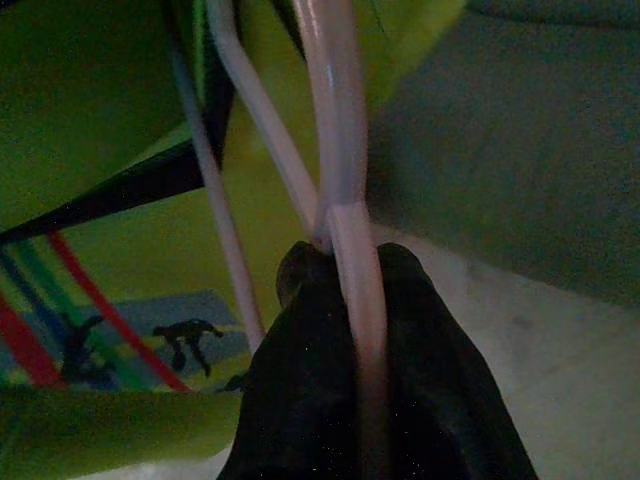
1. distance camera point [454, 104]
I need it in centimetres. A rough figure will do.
40 centimetres
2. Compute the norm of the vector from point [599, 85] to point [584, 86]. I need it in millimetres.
12 millimetres
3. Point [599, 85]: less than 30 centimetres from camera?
no
